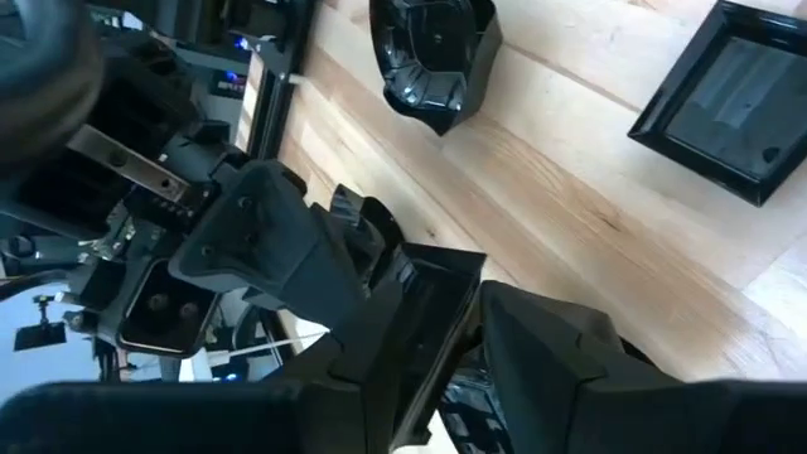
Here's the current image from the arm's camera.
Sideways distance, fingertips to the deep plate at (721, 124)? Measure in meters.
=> Around 0.127 m to the right.
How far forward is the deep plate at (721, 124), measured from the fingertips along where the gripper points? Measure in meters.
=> 0.085 m in the pointing direction.
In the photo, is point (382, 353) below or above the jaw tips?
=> In the photo, point (382, 353) is below the jaw tips.
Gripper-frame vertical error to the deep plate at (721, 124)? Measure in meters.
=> Nudge it 0.039 m up.
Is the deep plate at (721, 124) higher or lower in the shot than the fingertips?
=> The deep plate at (721, 124) is higher in the shot.
